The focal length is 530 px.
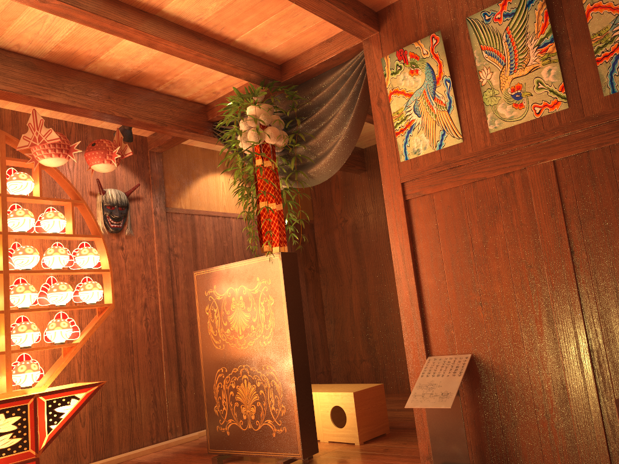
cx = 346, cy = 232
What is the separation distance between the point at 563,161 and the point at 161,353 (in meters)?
3.36

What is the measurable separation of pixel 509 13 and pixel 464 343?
1625 millimetres

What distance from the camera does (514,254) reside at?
2561 millimetres

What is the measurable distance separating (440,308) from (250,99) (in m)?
1.83

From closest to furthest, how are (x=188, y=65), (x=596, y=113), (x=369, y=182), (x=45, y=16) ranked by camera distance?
1. (x=596, y=113)
2. (x=45, y=16)
3. (x=188, y=65)
4. (x=369, y=182)

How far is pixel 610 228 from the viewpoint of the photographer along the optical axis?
2.30 metres

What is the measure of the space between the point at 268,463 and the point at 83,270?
5.39ft

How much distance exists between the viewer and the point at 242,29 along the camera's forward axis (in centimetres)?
311

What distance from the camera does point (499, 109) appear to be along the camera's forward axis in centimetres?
260

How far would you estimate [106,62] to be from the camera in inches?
129

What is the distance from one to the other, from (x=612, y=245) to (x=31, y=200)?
124 inches

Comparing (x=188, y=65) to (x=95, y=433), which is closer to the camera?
(x=188, y=65)

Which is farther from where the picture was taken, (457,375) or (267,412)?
(267,412)

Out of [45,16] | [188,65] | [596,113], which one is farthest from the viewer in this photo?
[188,65]

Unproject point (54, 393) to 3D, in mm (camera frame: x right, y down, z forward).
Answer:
(-1603, 882, 2926)

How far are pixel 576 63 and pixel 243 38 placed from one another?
6.18ft

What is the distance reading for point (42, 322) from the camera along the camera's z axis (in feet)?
12.0

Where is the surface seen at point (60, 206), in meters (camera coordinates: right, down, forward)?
(-2.09, -0.19, 3.89)

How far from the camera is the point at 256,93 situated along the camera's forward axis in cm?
339

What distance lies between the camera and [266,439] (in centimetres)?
320

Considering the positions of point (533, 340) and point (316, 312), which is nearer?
point (533, 340)

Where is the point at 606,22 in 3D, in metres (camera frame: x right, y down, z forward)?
(1.12, -0.91, 2.30)

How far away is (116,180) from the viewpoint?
4273mm
